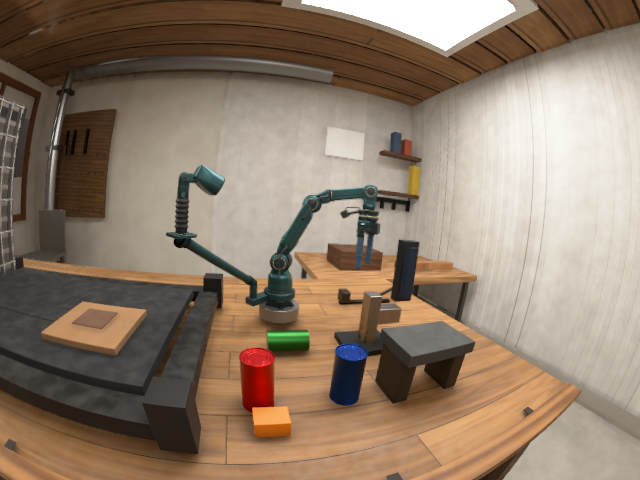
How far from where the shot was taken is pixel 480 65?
2.072m

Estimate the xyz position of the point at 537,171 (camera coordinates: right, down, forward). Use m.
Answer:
(1.936, -0.610, 1.748)

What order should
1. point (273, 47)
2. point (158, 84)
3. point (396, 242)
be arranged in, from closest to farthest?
point (273, 47) < point (158, 84) < point (396, 242)

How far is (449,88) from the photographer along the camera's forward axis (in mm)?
2812

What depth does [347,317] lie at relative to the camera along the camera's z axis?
1.029m

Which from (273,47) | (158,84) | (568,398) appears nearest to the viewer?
(568,398)

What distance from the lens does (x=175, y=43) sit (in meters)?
2.098

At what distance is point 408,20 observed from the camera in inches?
61.95

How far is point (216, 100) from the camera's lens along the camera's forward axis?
2971 millimetres

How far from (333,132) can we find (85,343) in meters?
3.513

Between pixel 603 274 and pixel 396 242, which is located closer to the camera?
pixel 603 274

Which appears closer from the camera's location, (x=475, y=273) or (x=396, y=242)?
(x=475, y=273)

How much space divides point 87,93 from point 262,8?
297.9 centimetres

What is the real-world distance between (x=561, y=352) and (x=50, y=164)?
18.372 ft

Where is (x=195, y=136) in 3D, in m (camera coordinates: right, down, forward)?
(-1.605, -1.334, 2.982)

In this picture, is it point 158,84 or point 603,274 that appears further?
point 158,84

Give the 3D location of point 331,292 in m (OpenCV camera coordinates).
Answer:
(0.059, 0.267, 1.331)

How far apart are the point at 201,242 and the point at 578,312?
4.057 meters

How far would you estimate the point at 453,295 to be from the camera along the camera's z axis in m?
2.813

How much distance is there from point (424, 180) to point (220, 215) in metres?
2.799

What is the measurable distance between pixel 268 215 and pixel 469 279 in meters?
2.498

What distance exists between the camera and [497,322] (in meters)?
2.130

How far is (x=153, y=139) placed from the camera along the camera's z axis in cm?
282.9
